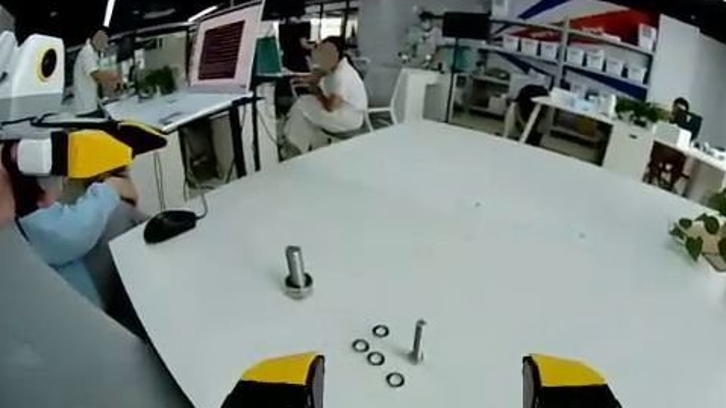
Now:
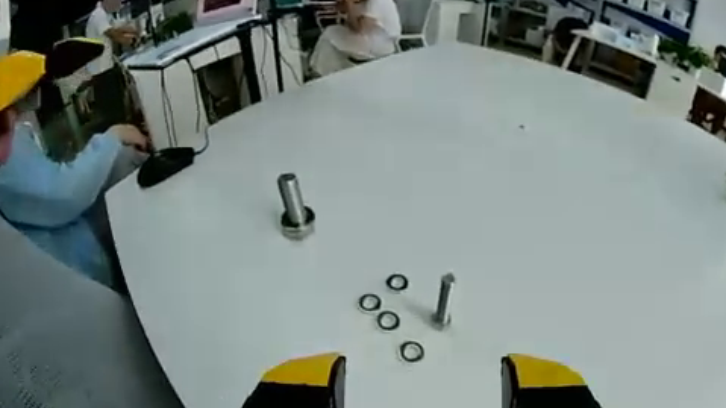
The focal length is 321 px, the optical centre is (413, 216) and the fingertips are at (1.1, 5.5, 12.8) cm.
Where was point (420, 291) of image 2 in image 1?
[398, 337]
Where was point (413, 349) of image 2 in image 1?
[396, 378]
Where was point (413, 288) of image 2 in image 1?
[392, 335]
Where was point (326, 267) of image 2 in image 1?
[324, 320]
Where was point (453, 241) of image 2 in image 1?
[428, 294]
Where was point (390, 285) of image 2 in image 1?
[375, 333]
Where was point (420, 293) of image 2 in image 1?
[398, 338]
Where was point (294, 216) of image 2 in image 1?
[296, 280]
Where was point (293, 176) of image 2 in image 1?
[298, 248]
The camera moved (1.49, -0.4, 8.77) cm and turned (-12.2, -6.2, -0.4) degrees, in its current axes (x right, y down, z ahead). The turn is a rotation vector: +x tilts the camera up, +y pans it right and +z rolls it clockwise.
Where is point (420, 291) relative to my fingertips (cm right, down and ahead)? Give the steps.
In image 1: (398, 337)
Lens distortion: too large to triangulate
Depth by eye ~ 26.1 cm
Right of the camera = (x - centre x) * depth / focal length = (420 - 413) * 26.1 / 321 = 0.6 cm
Down from the camera = (y - centre y) * depth / focal length = (291 - 216) * 26.1 / 321 = 6.1 cm
Offset = (right, down, depth) - fingertips = (0.6, 6.1, 26.1) - (1.1, 5.5, 12.8) = (-0.5, 0.6, 13.3) cm
Would closing now pinch that exact spot? no
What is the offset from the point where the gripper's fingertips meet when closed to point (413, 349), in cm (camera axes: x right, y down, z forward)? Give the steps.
In image 1: (396, 378)
Lens distortion: too large to triangulate
Depth by eye ~ 22.2 cm
Right of the camera ~ 0.0 cm
Down from the camera ~ 9.8 cm
Offset = (right, down, depth) - fingertips = (0.0, 9.8, 22.2) - (1.1, 5.5, 12.8) = (-1.1, 4.3, 9.4) cm
Would closing now pinch that exact spot? no
